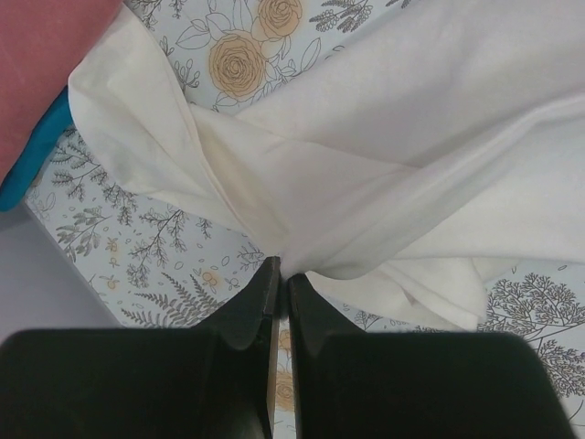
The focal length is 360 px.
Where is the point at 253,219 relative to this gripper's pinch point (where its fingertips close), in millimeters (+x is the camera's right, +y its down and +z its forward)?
(-20, -21, 95)

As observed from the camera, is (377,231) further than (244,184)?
No

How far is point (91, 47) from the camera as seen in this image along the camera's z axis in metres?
0.23

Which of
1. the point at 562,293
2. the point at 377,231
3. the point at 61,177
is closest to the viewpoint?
the point at 377,231

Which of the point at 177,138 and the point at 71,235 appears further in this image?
the point at 71,235

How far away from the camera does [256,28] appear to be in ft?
0.71

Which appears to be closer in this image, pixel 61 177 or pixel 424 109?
pixel 424 109

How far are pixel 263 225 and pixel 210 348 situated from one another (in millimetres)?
202

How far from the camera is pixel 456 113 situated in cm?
19.0

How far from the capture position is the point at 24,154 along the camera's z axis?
0.27 m

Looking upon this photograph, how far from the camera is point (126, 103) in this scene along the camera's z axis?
0.779ft

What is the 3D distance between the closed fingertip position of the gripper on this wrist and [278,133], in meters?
0.11

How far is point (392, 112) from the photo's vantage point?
0.664 feet

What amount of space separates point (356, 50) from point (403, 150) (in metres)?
0.06

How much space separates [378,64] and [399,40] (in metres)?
0.02

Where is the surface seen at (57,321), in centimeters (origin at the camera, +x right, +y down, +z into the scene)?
(-22.5, 9.7, 34.9)

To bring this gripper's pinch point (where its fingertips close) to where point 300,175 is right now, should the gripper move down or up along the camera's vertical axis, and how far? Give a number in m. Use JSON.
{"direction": "up", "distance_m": 0.047}

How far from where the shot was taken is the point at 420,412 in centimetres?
3.0

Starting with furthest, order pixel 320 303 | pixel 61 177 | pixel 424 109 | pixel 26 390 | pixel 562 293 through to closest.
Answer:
pixel 61 177 → pixel 562 293 → pixel 424 109 → pixel 320 303 → pixel 26 390

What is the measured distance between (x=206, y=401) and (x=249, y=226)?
0.21 metres

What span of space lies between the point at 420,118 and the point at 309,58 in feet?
0.24

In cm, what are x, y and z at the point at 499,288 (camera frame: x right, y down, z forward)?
(13.7, 4.2, 22.8)

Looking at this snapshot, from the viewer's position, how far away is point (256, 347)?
7.1cm

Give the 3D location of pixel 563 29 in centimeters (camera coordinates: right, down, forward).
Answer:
(13.2, -9.2, 16.9)

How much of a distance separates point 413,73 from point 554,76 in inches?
2.58

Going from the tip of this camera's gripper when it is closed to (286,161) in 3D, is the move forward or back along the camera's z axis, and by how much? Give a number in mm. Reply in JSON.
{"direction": "forward", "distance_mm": 75}

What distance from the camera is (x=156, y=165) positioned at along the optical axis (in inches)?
9.68
